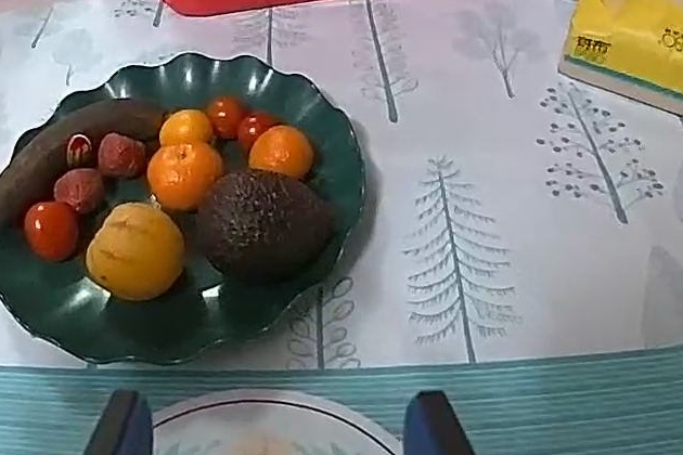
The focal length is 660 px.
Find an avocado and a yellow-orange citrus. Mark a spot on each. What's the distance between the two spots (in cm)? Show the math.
Avocado: at (261, 223), depth: about 34.2 cm
Yellow-orange citrus: at (137, 250), depth: about 34.1 cm
Gap in the image plane: about 6.7 cm
Depth gap = 34.2 - 34.1 = 0.1 cm
Straight-line distance = sqrt(gap in the image plane^2 + depth gap^2) = sqrt(6.7^2 + 0.1^2) = 6.7 cm
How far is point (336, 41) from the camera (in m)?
0.509
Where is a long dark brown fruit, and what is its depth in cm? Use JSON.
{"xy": [52, 156], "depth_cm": 40.7}
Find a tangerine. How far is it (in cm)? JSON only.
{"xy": [182, 174], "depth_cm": 38.6}
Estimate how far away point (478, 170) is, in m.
0.415
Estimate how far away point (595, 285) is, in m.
0.354
